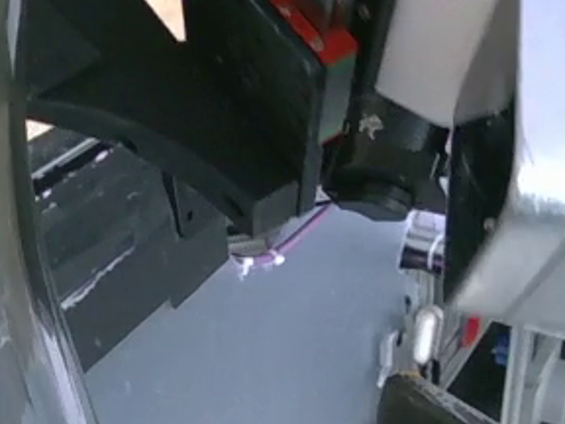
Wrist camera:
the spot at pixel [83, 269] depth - 44.7 cm.
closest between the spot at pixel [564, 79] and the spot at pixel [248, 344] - The spot at pixel [564, 79].
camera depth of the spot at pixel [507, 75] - 12.3 cm.
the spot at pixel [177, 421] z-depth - 56.3 cm.
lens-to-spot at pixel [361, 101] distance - 17.3 cm.
